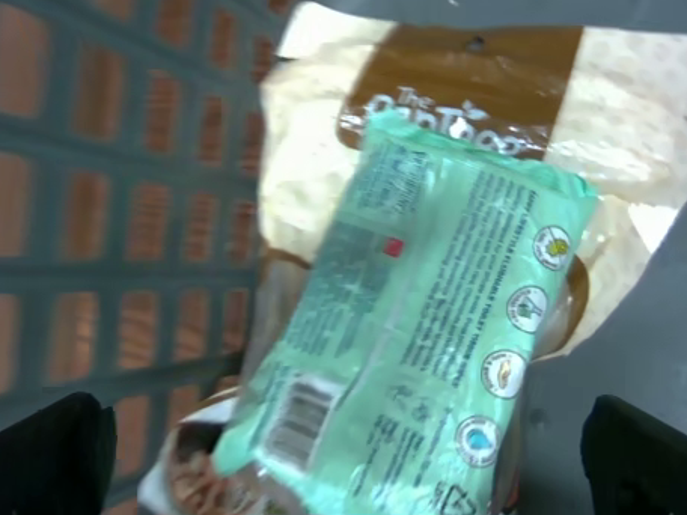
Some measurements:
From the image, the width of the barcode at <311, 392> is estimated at 1.4cm.
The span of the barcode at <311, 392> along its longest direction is 2.7cm.
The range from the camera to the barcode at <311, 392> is 14.6cm.
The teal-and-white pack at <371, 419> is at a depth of 14.1cm.
